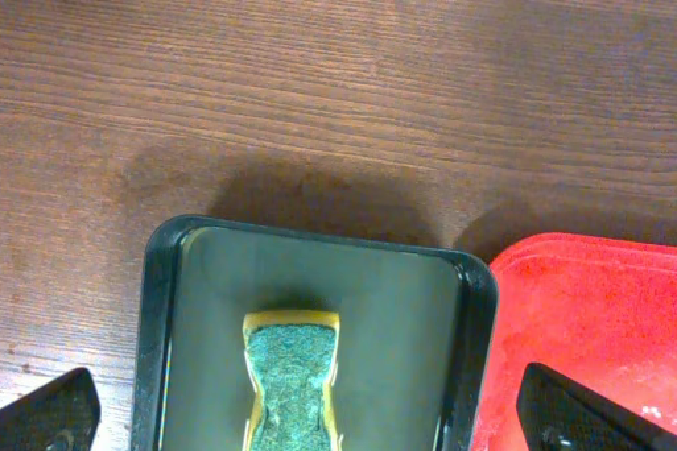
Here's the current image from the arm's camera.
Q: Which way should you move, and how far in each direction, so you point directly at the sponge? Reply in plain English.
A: To line the gripper up with the sponge, it should move 1.1 cm to the left and 14.1 cm down.
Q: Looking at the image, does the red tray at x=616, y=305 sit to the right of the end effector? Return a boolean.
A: True
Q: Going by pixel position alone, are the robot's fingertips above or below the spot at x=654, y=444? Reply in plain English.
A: The robot's fingertips appear above the spot at x=654, y=444 in the shot.
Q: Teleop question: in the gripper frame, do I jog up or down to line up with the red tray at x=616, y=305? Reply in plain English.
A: In the end effector's frame, pointing straight at the red tray at x=616, y=305 requires the gripper to move down.
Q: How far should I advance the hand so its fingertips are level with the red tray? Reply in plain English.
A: The forward offset of the red tray from the gripper's fingertips along the gripper's pointing direction is 14.8 cm.
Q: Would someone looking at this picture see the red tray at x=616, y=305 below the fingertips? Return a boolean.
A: False.
